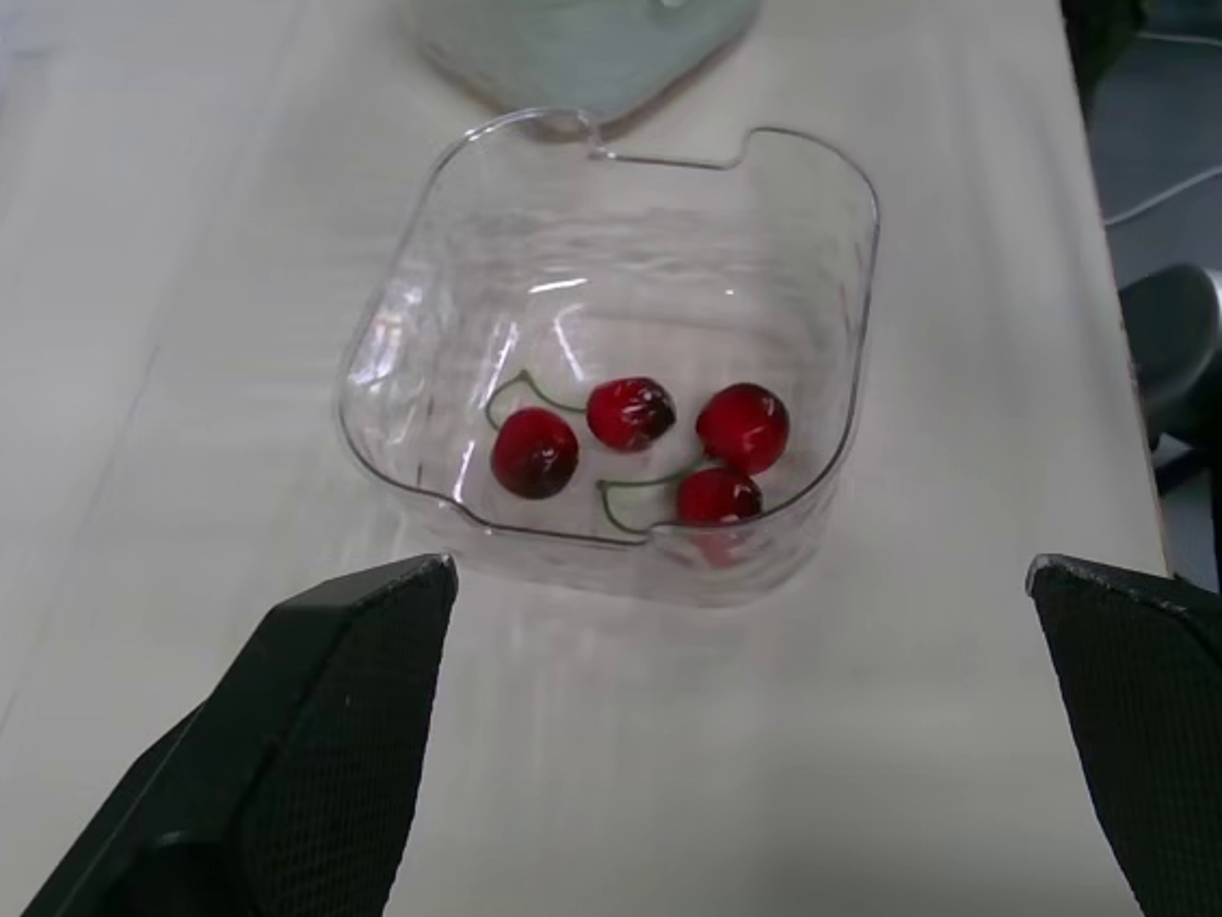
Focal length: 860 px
How wide does the hand have to open to take the red cherry seen at 537,444 in cm? Return JSON. Answer: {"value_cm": 2.9}
closer to camera: the red cherry seen at 537,444 or the bowl seen at 565,264? Return JSON. Answer: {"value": "red cherry"}
